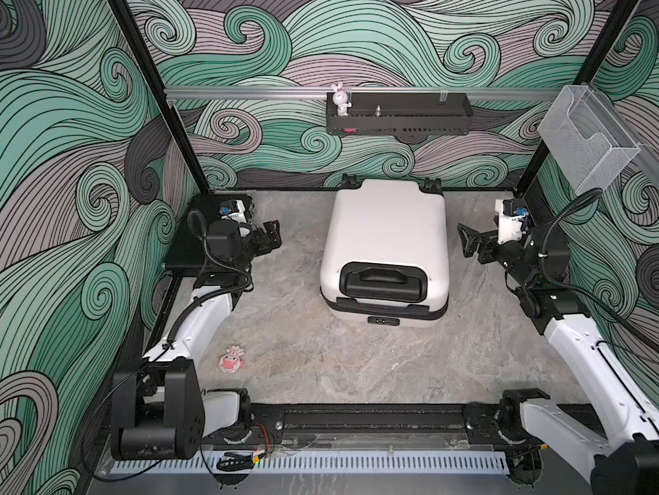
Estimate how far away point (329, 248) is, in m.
0.84
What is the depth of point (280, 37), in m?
0.87
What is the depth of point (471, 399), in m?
0.79
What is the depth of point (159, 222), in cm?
98.6
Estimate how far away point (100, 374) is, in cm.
75.0
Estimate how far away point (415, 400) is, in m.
0.79
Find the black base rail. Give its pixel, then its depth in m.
(293, 422), 0.762 m
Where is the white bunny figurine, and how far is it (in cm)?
(340, 97), 89.4 cm
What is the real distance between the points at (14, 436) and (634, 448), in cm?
91.5
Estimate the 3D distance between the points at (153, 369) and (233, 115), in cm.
80.9
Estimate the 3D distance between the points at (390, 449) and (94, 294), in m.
0.73
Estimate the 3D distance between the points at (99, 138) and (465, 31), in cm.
92.3
